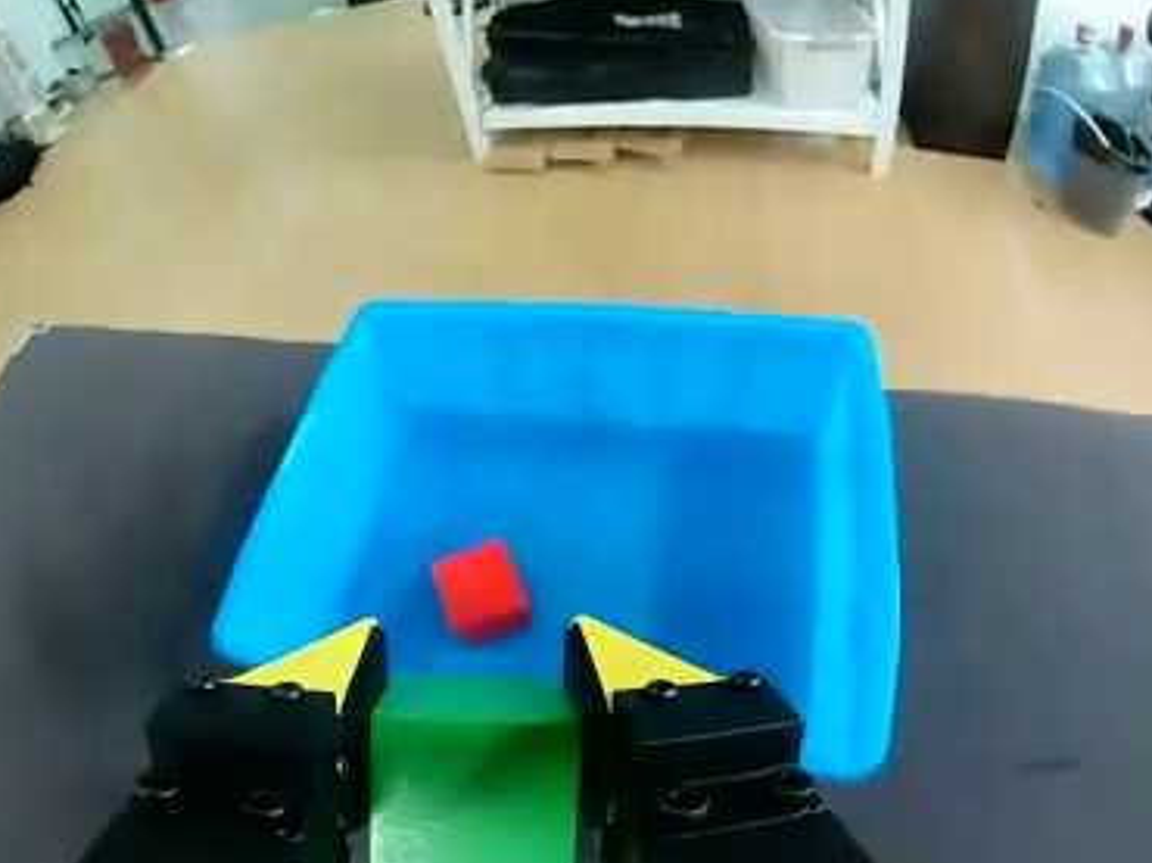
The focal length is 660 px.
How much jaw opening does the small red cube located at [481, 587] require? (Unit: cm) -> 3.1cm
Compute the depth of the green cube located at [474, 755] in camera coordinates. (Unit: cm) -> 9.4cm
